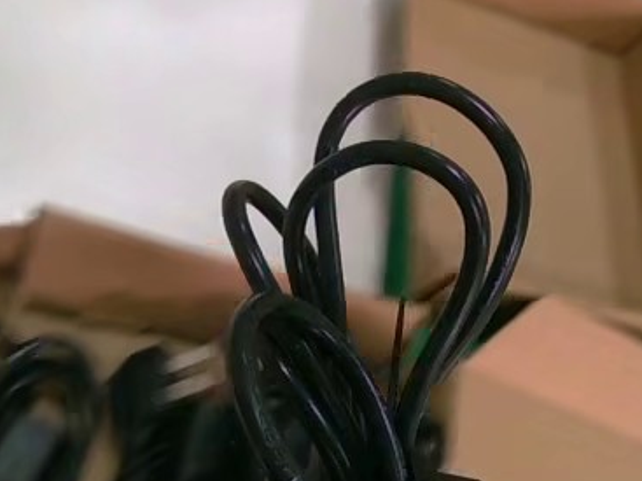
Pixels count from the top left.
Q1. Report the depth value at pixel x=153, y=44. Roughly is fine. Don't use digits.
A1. Thirty-nine centimetres.

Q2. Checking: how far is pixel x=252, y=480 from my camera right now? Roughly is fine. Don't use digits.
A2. Twenty-eight centimetres.

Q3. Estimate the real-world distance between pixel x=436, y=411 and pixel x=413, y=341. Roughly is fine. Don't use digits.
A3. Three centimetres.

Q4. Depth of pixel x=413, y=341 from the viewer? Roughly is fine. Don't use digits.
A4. Thirty-two centimetres.

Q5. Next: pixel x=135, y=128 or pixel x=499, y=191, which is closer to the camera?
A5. Pixel x=135, y=128.

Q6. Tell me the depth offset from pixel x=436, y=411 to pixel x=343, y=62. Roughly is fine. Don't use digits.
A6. Eleven centimetres.

